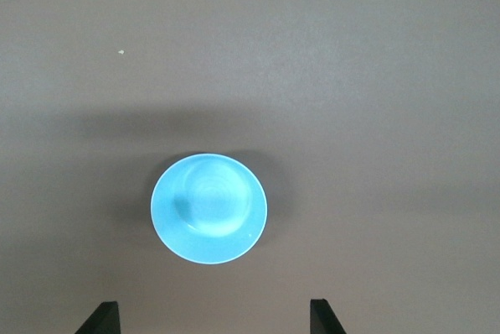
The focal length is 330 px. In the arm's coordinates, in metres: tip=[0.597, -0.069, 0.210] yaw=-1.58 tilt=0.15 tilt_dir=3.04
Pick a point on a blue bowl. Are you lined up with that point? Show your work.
Blue bowl: pixel (209, 207)
Going straight down, the gripper lands at: (227, 190)
Error right in the picture ~ -0.021 m
Error up in the picture ~ -0.020 m
Picture right, in the arm's axes = (cos(yaw), sin(yaw)) = (cos(-1.58), sin(-1.58)) = (-0.009, -1.000)
Picture up, in the arm's axes = (-sin(yaw), cos(yaw)) = (1.000, -0.009)
Move = error right * picture right + error up * picture up = -0.021 * (-0.009, -1.000) + (-0.020) * (1.000, -0.009) = (-0.020, 0.021) m
New position = tip + move = (0.597, -0.069) + (-0.020, 0.021) = (0.577, -0.048) m
Length of the move = sqrt((-0.020)**2 + 0.021**2) = 0.029 m
Lined up (within 0.02 m)? 0.029 >= 0.02, so no
